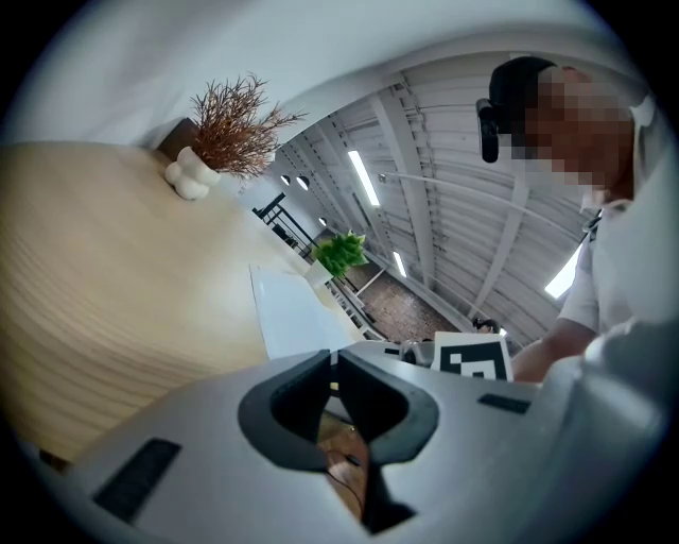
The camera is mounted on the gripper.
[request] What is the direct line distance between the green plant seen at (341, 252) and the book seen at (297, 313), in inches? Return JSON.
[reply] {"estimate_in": 15.7}
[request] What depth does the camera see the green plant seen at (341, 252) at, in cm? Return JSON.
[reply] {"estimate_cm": 64.1}
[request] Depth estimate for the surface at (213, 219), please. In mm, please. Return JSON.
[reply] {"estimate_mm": 310}
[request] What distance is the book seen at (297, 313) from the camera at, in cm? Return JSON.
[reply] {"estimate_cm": 28.3}
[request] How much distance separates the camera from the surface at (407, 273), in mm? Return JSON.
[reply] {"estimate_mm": 4629}
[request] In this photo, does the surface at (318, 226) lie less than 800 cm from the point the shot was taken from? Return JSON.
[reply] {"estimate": true}
